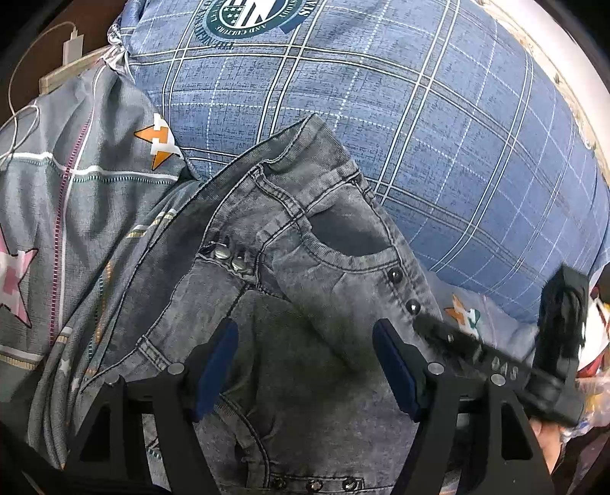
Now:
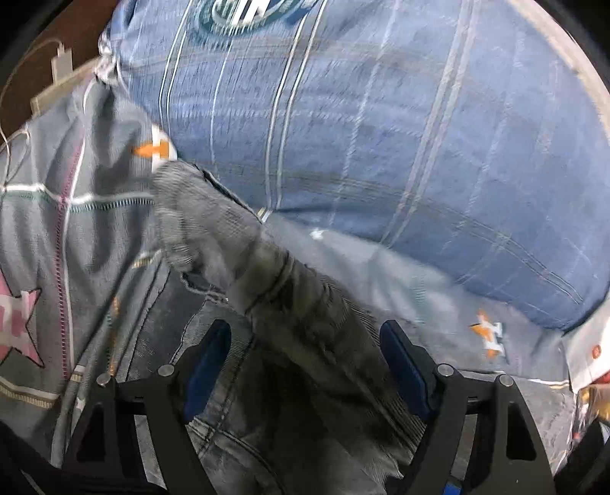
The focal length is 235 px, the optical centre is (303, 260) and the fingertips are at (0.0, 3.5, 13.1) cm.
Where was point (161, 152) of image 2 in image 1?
[161, 136]
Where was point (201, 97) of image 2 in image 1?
[202, 88]
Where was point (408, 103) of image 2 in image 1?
[384, 102]
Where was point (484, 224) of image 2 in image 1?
[454, 213]
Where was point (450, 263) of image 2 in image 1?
[423, 250]
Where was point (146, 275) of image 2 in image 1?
[139, 245]
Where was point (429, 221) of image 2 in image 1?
[401, 208]
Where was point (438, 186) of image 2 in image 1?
[409, 176]
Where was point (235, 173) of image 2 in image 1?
[227, 160]
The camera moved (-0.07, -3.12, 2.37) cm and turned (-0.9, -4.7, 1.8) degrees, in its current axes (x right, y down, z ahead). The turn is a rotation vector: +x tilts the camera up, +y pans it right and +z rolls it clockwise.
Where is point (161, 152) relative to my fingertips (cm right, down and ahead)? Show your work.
Same point in image 1: (161, 136)
Lens distortion: too large to triangulate
Depth ~ 23.2 cm
Right of the camera ~ -17.9 cm
Down from the camera ~ -13.6 cm
From the fingertips = (right, down, depth) - fingertips = (-17.9, -13.6, 23.2) - (0.0, 3.5, 13.1) = (-17.9, -17.1, 10.1) cm
If I closed now, would that point be between the fingertips? no
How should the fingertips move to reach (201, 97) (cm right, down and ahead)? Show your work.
Same point in image 1: (202, 88)
Lens distortion: too large to triangulate
Depth ~ 20.1 cm
Right of the camera ~ -11.6 cm
Down from the camera ~ -18.7 cm
From the fingertips = (right, down, depth) - fingertips = (-11.6, -18.7, 20.1) - (0.0, 3.5, 13.1) = (-11.6, -22.2, 7.0) cm
If I closed now, would that point be between the fingertips? no
